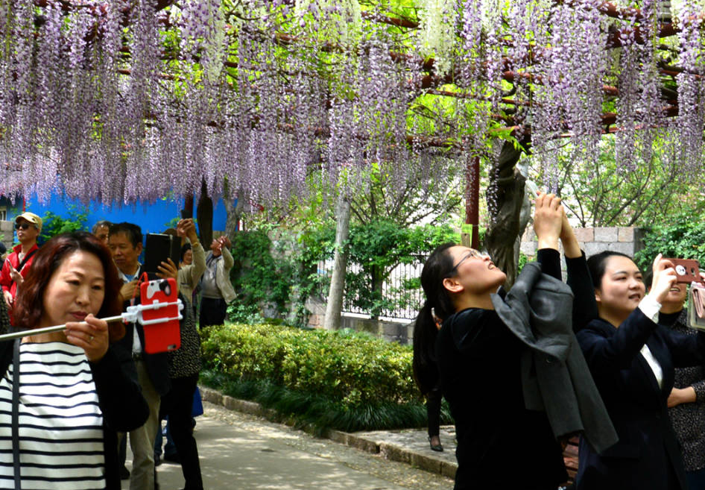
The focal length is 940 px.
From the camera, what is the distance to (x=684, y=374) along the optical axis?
4109 millimetres

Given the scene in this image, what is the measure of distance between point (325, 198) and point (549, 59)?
7941 mm

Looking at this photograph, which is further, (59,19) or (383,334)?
(383,334)

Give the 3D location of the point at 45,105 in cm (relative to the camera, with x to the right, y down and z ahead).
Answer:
(-293, -133, 883)

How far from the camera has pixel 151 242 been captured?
4027mm

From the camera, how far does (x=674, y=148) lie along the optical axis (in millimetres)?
10807

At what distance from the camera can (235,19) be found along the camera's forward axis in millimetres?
8497

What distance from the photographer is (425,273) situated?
281cm

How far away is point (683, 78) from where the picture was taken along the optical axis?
27.5 feet

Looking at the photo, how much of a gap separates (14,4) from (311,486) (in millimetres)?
3989

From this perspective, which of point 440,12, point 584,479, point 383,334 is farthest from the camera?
point 383,334

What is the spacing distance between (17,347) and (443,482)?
4.81 m

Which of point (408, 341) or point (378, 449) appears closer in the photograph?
point (378, 449)

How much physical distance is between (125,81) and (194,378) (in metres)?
6.36

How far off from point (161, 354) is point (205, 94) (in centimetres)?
533

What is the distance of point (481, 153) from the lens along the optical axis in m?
9.85

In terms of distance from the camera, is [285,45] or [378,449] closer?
[378,449]

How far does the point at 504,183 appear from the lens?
8.99 meters

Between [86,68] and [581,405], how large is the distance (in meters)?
6.78

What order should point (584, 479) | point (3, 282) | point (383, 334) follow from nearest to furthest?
point (584, 479) → point (3, 282) → point (383, 334)

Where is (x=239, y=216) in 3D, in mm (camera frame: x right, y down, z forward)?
(-2295, -573, 18993)

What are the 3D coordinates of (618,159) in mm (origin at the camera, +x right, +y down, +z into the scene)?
(2752, -881, 9999)

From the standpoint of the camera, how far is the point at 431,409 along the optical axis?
7054 mm
